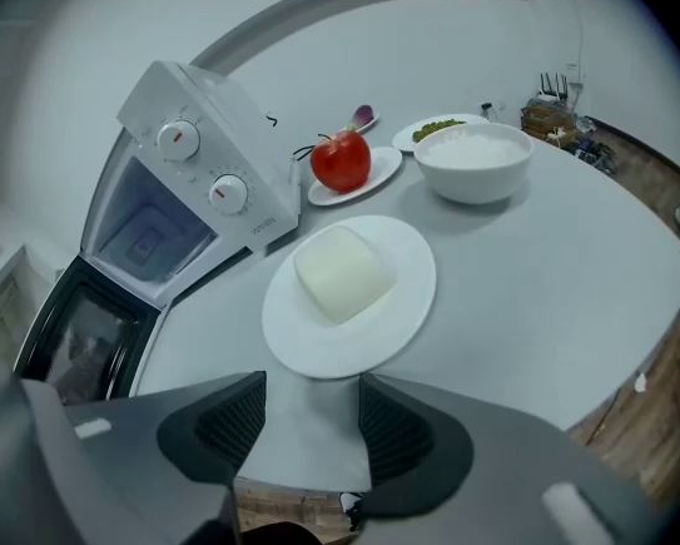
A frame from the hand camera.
does the surface at (308,434) sit closer to the lens than the surface at (307,347) does Answer: Yes.
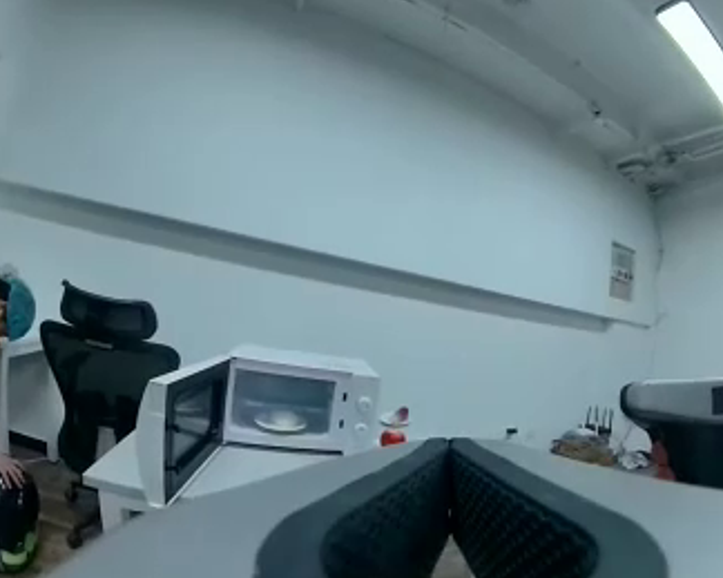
does the surface at (628,188) sit closer to the lens than the microwave at (277,407) does Answer: No.
